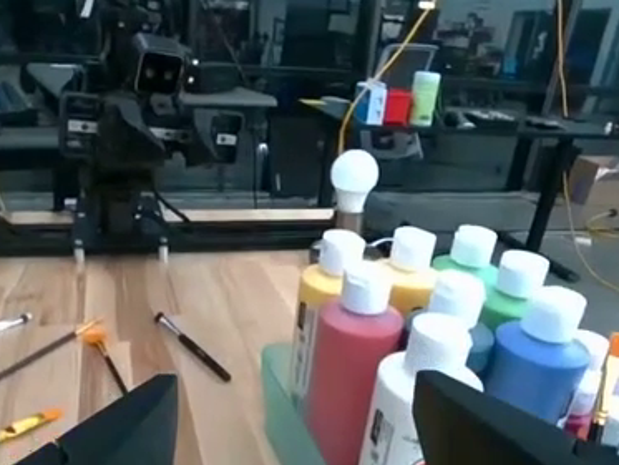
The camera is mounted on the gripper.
**Question:** how far left or right do the fingers have to go to be in line with the thin paintbrush at (x=29, y=424)
In centimeters, please.
**Answer:** left 18.2

**Question:** How much more forward travel do the fingers need to be level with the thin paintbrush at (x=29, y=424), in centimeters? Just the number.
**Answer:** 25.0

**Question:** Relative to the claw's center line in the wrist camera, how far up or down is the thin paintbrush at (x=29, y=424), in centimeters?
**Answer:** down 17.6

**Question:** Please estimate how far the blue bottle at (x=540, y=359) lies ahead of the gripper tips along its pointing axis. In centimeters, please. Just the number.
**Answer:** 15.9

**Question:** Find the left/right offset of the blue bottle at (x=540, y=359) relative to the tips of the gripper. In centimeters, please.
**Answer:** right 14.0

